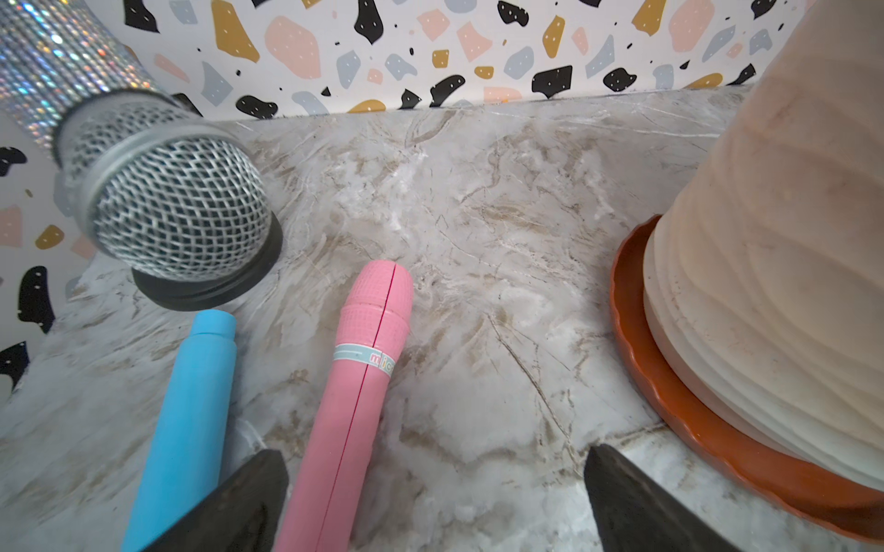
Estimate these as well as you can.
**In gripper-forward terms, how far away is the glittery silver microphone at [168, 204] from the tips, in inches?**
1.0

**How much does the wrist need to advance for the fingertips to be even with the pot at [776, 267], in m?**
0.057

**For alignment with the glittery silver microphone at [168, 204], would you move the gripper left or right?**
left

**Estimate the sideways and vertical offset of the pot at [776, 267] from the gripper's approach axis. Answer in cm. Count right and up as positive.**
[+14.2, +3.7]

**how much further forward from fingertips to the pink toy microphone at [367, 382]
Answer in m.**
0.069

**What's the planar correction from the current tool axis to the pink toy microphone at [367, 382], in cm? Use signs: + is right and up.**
[-3.8, -3.3]

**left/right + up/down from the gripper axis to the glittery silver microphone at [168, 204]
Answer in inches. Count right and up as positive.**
[-2.9, +2.7]

